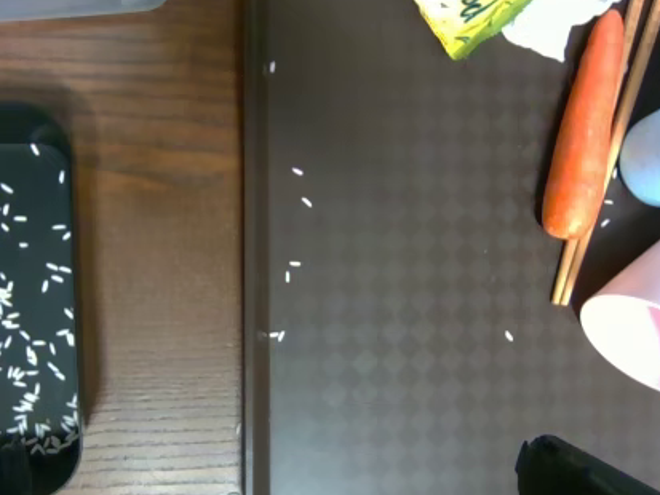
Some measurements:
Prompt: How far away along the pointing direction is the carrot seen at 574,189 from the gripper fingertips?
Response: 0.212 m forward.

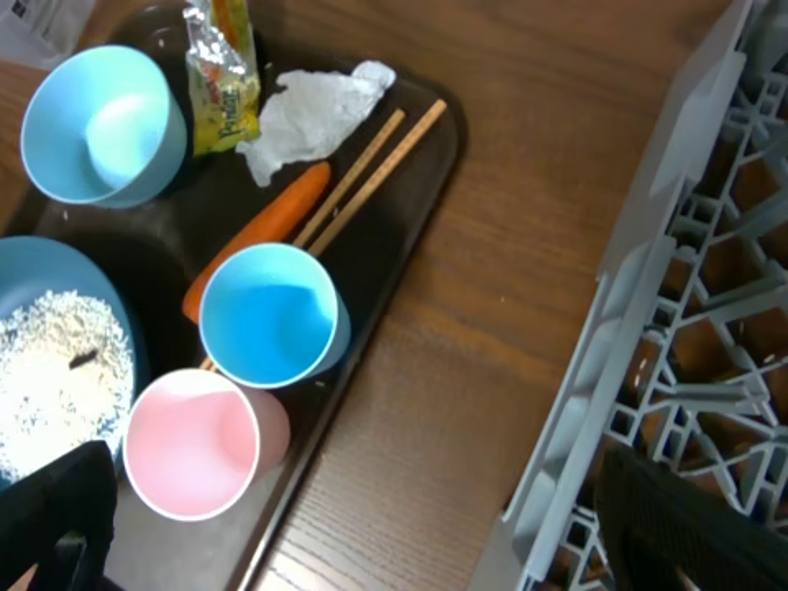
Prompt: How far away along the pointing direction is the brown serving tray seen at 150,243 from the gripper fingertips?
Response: 0.303 m forward.

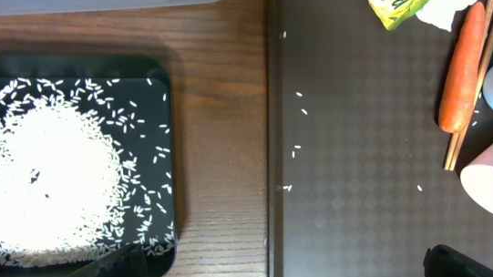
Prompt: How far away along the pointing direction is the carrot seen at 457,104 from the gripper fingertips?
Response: 0.211 m forward.

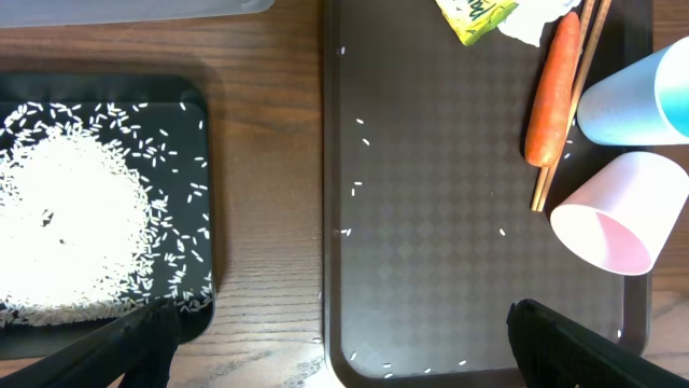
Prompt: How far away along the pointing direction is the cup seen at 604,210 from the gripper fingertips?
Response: 0.154 m forward.

